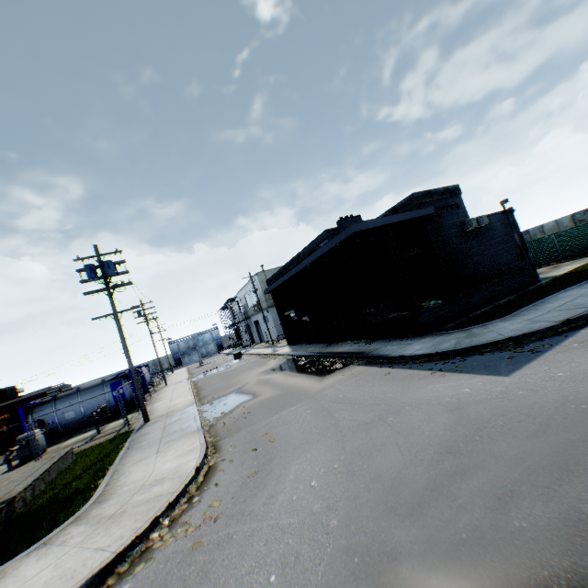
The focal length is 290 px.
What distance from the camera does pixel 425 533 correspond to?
143 inches

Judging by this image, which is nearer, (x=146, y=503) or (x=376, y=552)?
(x=376, y=552)

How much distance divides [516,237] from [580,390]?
17174 mm

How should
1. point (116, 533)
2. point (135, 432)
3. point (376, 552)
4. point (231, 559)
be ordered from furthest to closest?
1. point (135, 432)
2. point (116, 533)
3. point (231, 559)
4. point (376, 552)

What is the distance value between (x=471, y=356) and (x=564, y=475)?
5.99 metres

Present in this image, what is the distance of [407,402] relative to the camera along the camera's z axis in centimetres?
751

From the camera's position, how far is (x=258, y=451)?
25.0 feet

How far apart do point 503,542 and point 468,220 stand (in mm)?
17339

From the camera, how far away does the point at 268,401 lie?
12086 millimetres

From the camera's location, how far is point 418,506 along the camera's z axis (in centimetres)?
407

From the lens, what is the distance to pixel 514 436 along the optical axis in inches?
190

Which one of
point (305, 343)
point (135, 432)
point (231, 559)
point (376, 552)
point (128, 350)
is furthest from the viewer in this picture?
point (305, 343)

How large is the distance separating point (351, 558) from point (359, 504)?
35.8 inches

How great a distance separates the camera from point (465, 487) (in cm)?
413

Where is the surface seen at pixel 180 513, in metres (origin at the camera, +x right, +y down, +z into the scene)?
(-2.29, 4.43, 5.95)

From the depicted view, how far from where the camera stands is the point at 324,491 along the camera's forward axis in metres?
5.10

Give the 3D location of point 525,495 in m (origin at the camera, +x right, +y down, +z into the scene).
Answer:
(2.89, 2.52, 3.68)

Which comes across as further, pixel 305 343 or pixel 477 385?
pixel 305 343

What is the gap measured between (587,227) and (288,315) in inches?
947

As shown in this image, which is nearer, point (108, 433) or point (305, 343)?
point (108, 433)

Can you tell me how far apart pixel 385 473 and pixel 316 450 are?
6.53ft

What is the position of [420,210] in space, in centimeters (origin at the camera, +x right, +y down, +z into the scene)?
(656, -432, 1526)

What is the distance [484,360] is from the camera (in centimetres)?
859
